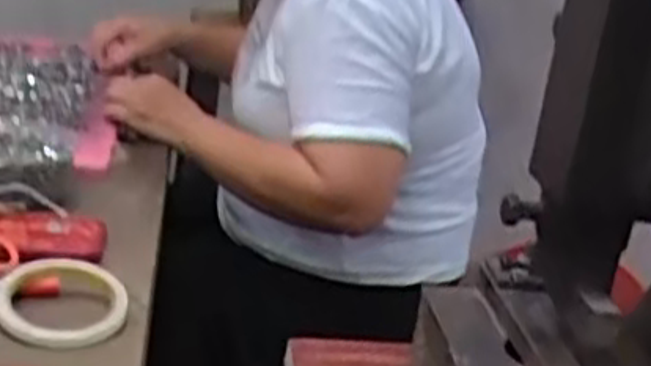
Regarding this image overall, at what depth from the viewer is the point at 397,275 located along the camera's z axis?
1259 millimetres

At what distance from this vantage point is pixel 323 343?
859 mm

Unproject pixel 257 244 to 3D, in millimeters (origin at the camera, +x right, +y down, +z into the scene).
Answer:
(-87, 78, 1306)

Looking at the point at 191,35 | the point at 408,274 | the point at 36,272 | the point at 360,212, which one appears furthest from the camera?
the point at 191,35

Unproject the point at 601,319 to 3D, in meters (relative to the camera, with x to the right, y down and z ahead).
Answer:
(0.171, 0.085, 0.644)

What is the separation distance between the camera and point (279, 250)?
1.28 metres

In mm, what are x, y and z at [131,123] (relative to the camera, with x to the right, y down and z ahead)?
(-236, -73, 1239)

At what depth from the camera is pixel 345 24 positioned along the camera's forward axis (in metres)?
1.11

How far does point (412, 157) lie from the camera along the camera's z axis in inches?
45.83

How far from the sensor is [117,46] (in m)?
1.48

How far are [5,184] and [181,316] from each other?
0.44 meters

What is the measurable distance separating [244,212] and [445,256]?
25.6cm

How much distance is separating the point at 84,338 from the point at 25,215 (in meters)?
0.22

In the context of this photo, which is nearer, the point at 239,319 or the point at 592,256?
the point at 592,256

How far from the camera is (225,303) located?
1.34 m

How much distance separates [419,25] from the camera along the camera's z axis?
1130 mm

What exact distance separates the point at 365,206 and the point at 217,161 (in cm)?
24.7

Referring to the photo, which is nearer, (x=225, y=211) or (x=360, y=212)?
(x=360, y=212)

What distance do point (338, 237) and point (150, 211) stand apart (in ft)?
0.77

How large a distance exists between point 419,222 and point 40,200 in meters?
0.47

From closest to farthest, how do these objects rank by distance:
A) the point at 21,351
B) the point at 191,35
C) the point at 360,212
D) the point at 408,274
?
the point at 21,351 < the point at 360,212 < the point at 408,274 < the point at 191,35

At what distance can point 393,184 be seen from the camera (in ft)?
3.77

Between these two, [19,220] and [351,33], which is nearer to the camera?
[19,220]
